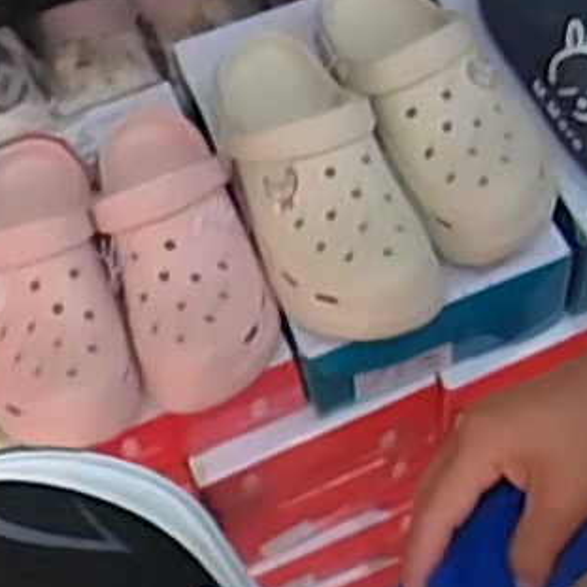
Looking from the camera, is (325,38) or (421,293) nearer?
(421,293)

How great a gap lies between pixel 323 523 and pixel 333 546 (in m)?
0.05

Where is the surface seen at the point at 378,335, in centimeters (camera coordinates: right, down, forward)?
(5.5, 2.7, 71.9)

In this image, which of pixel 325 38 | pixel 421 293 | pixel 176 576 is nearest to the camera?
pixel 176 576

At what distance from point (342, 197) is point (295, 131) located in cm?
5.5

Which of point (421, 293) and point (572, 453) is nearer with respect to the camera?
point (572, 453)

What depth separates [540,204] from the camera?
74.1cm

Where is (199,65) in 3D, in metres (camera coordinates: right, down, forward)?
(-0.077, -0.186, 0.895)

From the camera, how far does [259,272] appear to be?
75.6cm

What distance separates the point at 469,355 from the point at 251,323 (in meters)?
0.19

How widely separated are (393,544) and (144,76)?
20.12 inches

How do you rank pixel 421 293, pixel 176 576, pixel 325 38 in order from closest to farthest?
pixel 176 576 → pixel 421 293 → pixel 325 38

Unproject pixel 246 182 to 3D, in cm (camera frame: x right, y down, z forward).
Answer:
(-3.3, -7.8, 76.8)

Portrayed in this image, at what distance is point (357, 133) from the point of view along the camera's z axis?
2.446ft

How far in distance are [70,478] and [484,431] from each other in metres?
0.17

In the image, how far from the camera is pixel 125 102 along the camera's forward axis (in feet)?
2.96

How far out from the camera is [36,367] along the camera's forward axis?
72.7 centimetres

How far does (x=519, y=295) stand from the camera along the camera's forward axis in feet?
2.70

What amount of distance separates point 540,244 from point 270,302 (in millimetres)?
191

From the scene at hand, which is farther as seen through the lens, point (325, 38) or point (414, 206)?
point (325, 38)

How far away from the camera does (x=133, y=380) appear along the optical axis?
73.5cm

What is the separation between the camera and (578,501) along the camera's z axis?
474 mm

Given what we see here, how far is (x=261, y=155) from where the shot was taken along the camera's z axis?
2.447 feet
